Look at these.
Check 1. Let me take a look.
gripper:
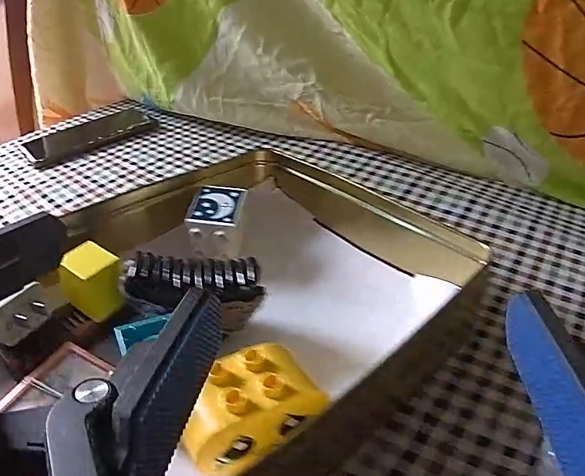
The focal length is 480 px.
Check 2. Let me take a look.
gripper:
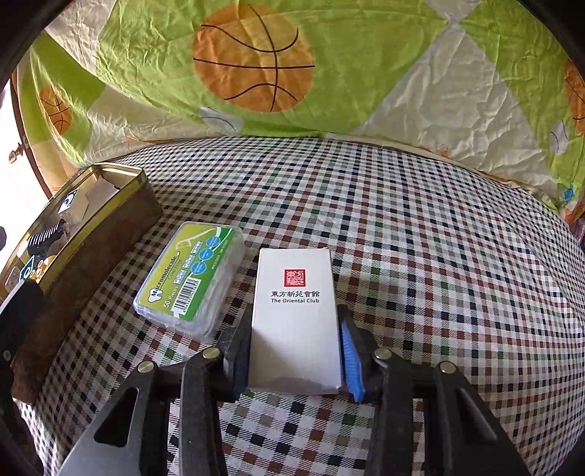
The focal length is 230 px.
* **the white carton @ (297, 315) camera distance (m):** 0.102
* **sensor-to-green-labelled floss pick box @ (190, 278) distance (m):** 0.119
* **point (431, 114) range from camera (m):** 0.204
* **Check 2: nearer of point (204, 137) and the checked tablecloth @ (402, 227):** checked tablecloth @ (402, 227)
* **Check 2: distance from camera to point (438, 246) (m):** 0.162
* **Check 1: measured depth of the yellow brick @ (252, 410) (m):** 0.172
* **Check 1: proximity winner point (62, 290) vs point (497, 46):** point (62, 290)
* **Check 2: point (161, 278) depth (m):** 0.119
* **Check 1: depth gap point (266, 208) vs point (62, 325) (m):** 0.119
